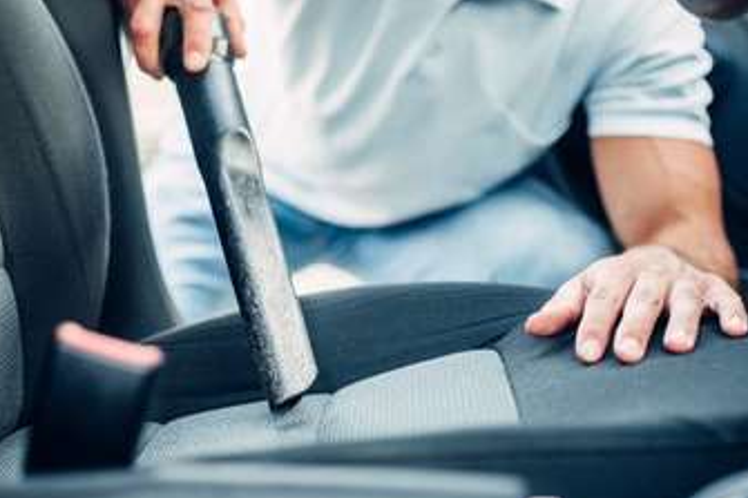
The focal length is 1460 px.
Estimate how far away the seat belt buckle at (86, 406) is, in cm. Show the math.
Edges: (77, 323), (37, 472)
Physical size ~ 6.3 cm
Size in the image = sqrt((77 - 37)**2 + (472 - 323)**2) = 154 px
Distance = focal length * physical size / size in the image = 1460 * 6.3 / 154 = 59.7 cm
